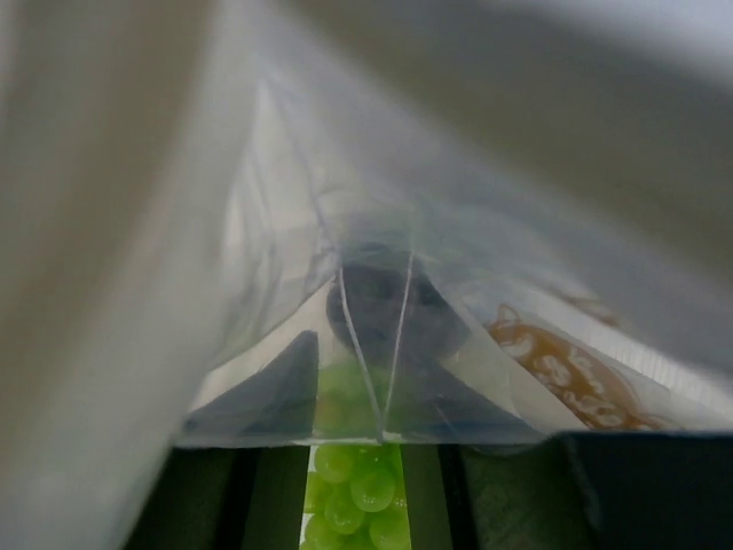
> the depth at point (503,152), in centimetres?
~19.9 centimetres
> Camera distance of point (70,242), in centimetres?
~26.9 centimetres
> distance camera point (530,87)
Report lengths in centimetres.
~19.3 centimetres
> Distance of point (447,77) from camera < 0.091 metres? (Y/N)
N
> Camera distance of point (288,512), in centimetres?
~7.8 centimetres
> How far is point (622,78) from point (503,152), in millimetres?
~55 millimetres
